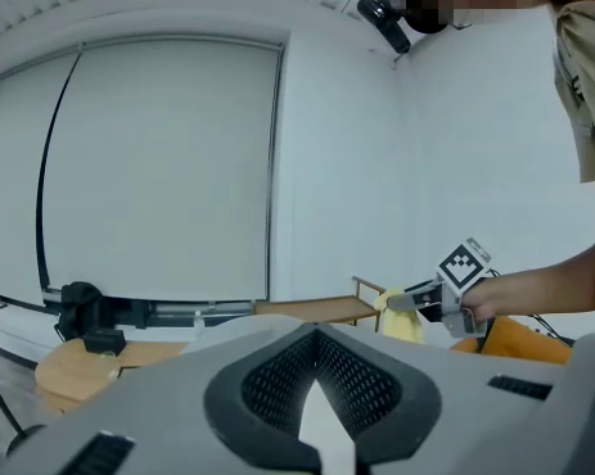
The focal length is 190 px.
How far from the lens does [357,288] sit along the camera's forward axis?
50.67 inches

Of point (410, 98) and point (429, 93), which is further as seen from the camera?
point (410, 98)

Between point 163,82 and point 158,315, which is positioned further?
point 158,315

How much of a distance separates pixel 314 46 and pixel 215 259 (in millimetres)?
1670

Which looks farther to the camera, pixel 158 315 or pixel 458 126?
pixel 158 315

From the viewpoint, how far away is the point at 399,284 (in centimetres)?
146.8

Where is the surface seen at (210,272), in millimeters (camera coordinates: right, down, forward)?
(-561, 230, 1196)

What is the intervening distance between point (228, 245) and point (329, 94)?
4.056 ft

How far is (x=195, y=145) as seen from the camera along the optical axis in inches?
42.51

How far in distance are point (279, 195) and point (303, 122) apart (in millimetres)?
501

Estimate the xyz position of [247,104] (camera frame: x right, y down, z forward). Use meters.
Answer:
(-0.355, -0.896, 1.135)

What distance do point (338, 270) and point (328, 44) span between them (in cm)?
171.8

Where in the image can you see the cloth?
(401, 316)

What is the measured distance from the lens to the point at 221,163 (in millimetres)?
1141

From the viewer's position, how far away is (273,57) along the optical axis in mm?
1127

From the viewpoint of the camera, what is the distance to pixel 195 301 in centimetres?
119.4

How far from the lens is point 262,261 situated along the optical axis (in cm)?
128.8

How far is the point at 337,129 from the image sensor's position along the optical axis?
1.171m
